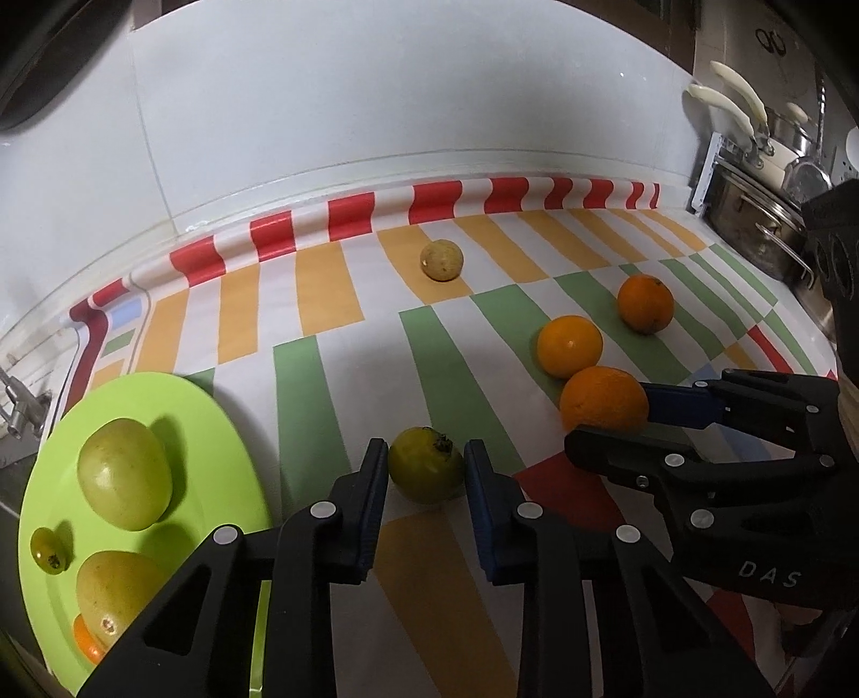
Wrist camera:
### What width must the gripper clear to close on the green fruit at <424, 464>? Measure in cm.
2.5 cm

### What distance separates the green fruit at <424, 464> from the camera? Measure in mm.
108 mm

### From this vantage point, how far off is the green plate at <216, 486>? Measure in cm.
11.0 cm

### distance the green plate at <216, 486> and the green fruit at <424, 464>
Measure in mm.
88 mm

